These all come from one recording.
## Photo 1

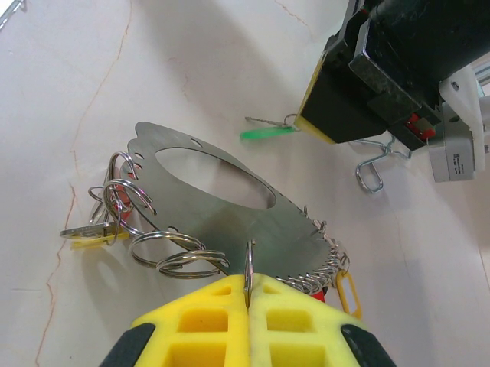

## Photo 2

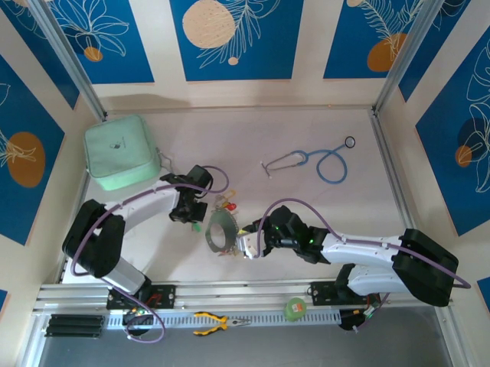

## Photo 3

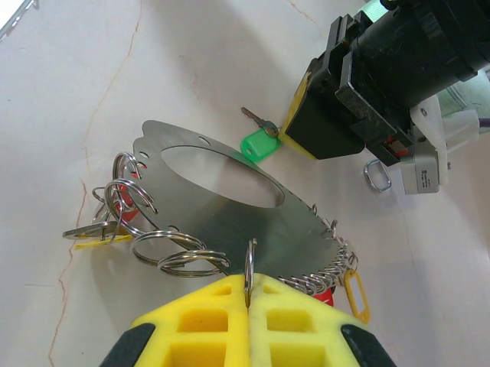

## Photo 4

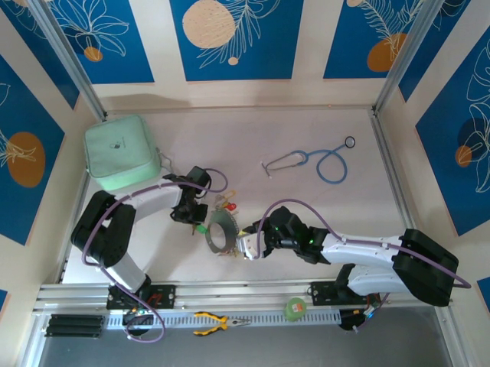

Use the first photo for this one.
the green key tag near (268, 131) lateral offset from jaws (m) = 0.019 right
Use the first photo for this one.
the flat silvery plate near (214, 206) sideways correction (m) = 0.021 left
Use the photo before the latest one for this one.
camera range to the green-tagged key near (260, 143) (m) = 0.246
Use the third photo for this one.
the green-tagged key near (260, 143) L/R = right
